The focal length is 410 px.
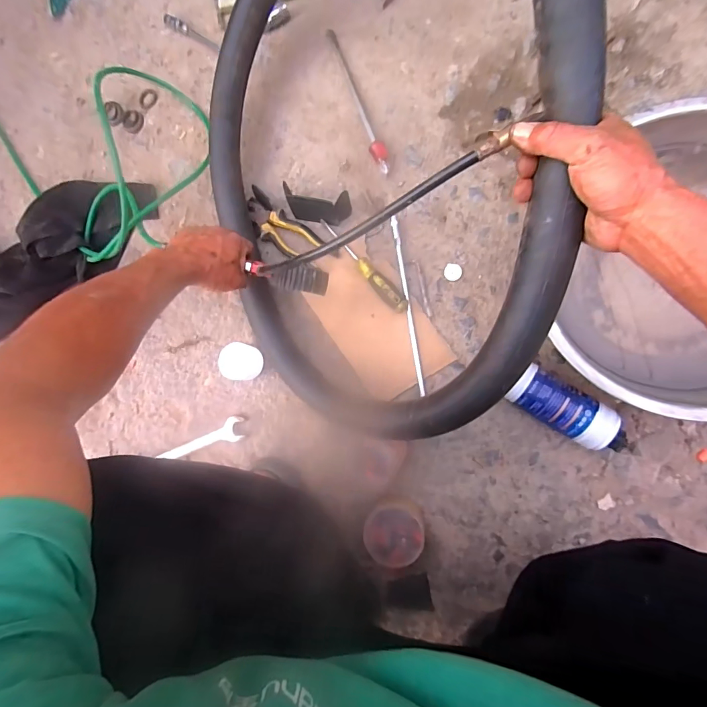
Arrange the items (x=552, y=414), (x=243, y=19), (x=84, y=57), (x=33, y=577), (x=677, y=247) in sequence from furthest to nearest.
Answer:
(x=84, y=57) → (x=243, y=19) → (x=552, y=414) → (x=677, y=247) → (x=33, y=577)

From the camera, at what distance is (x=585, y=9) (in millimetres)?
295

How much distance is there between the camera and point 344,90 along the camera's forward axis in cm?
68.6

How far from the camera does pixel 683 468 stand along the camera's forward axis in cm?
57.9

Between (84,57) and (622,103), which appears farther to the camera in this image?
(84,57)

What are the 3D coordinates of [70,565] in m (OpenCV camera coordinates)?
(-0.146, 0.109, 0.212)

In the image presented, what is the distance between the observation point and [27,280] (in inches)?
28.13

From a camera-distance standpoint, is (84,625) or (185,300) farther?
(185,300)

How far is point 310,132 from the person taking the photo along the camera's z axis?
69.9 cm

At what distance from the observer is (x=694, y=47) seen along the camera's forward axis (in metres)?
0.603

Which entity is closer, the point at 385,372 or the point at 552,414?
the point at 552,414

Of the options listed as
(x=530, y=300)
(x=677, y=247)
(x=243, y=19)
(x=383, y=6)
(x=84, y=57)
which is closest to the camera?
(x=677, y=247)

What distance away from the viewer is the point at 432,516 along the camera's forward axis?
2.035 feet

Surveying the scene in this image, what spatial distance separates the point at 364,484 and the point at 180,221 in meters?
0.554

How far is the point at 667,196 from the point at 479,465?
429 mm

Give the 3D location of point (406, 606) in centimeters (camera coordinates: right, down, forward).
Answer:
(7.8, 37.6, 61.4)

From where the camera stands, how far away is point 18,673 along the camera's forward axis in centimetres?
16.3

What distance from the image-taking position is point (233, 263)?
1.739ft

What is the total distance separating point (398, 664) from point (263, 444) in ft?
1.484

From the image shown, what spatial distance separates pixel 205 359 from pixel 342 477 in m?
0.305

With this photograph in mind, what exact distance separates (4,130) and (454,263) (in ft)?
3.003

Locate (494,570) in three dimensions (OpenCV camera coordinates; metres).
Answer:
(0.199, 0.308, 0.584)

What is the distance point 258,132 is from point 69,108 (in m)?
0.407
